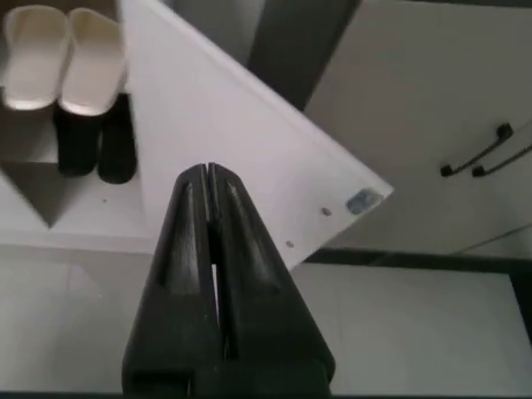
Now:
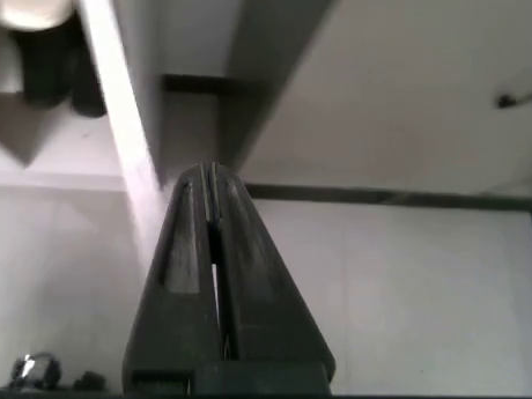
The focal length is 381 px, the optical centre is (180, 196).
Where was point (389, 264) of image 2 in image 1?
[382, 323]
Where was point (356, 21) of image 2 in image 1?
[320, 112]
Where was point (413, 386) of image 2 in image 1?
out of view
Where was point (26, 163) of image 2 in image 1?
[49, 225]
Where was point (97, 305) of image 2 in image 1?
[106, 363]
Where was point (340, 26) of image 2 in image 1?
[309, 115]
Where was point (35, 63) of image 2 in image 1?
[71, 140]
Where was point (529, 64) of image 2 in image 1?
[454, 143]
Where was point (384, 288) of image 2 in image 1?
[380, 347]
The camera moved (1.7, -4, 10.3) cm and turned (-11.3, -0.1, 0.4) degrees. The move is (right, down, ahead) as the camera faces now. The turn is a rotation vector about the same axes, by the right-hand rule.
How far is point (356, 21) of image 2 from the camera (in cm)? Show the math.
In image 1: (320, 112)
Lens distortion: small
With the camera's turn undone = (320, 112) rotated by (11.3, 0.1, -0.4) degrees = (329, 27)
Disparity in x = 329 - 356 = -27 px
Pixels from centre = 329 - 180 = 149 px
Depth = (focal length · move right - pixels from centre · move ahead) / disparity = (381 · 1.7 - 149 · 10.3) / (-27) = (647.7 - 1534.7) / (-27) = -887 / (-27) = 32.9 cm
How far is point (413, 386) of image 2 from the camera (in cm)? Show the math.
In image 1: out of view, so can't triangulate
Estimated depth ≈ 92.2 cm
